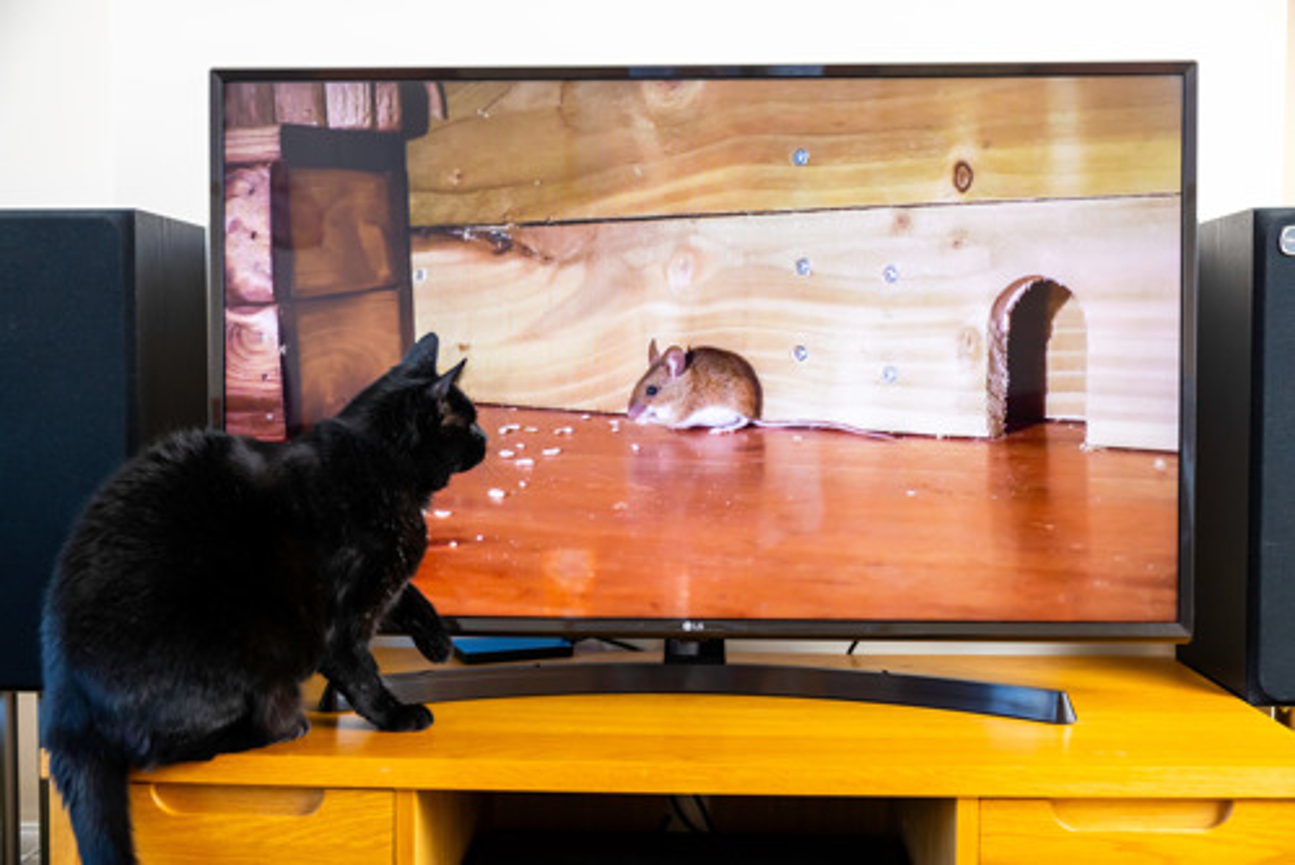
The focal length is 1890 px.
Check which is bigger: the flat screen tv located at (779, 266) or the tv stand base located at (735, 684).
[A] the tv stand base
[B] the flat screen tv
Answer: [B] the flat screen tv
Distance, the tv stand base located at (735, 684) to the flat screen tv located at (779, 266)?
[A] 0.9ft
[B] 0.3ft
[C] 0.5ft
[D] 1.5ft
Answer: [D] 1.5ft
